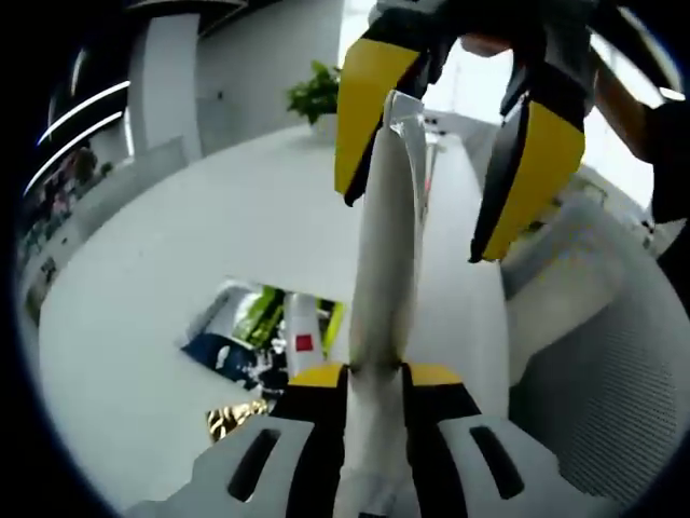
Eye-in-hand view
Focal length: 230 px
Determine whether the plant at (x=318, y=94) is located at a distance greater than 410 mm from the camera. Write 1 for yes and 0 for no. 1
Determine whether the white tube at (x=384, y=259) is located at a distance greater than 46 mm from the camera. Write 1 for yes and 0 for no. 1
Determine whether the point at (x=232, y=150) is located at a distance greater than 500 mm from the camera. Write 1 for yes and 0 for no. 1
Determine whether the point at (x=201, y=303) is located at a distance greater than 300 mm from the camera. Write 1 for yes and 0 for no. 0
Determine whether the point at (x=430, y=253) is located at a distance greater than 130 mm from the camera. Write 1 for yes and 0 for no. 1
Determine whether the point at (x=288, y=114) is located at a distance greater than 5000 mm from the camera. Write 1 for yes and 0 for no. 0
